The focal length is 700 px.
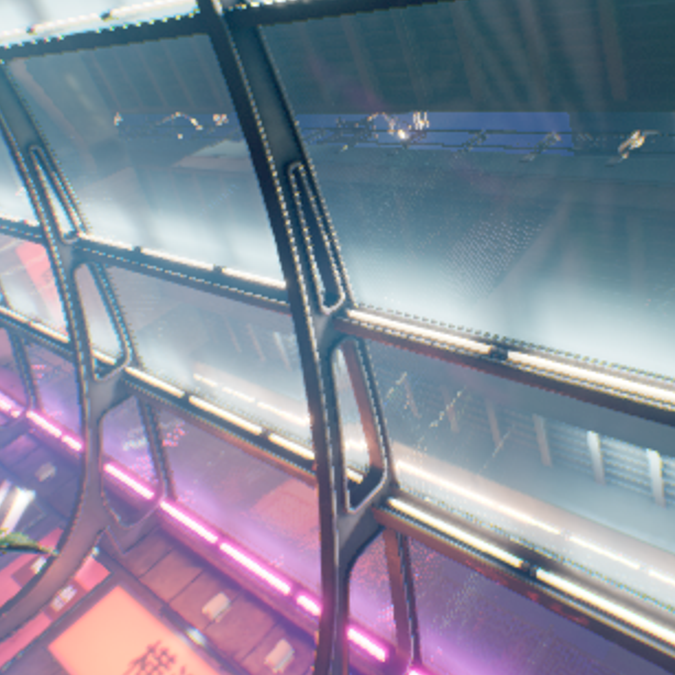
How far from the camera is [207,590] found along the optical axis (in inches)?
599

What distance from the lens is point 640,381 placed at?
6060mm

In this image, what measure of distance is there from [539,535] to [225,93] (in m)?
17.2

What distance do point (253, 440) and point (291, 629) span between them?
13.2 ft

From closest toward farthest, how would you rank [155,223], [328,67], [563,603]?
1. [563,603]
2. [328,67]
3. [155,223]

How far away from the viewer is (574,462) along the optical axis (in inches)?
822

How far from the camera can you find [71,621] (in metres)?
15.8

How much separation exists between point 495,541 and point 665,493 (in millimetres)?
12331

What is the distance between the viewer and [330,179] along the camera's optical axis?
70.5 feet

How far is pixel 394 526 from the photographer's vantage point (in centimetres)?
971

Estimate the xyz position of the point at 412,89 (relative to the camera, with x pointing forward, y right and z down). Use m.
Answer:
(17.20, 1.96, -6.36)

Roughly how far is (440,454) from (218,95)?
45.1 feet

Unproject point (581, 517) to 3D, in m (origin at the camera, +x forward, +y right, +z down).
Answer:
(19.46, 6.85, 4.91)

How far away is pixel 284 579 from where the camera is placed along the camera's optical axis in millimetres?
13507

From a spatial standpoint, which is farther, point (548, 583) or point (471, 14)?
point (471, 14)

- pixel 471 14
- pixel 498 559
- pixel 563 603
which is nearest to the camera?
pixel 563 603

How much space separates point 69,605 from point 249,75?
42.0ft

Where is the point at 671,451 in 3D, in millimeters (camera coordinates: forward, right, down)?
(15619, 7683, 2569)

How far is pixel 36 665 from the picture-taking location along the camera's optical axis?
15194 mm

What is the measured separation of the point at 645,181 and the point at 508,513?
1136 centimetres

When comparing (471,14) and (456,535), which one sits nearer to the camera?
(456,535)

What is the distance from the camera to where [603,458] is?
776 inches

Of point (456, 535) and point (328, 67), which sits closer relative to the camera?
point (456, 535)
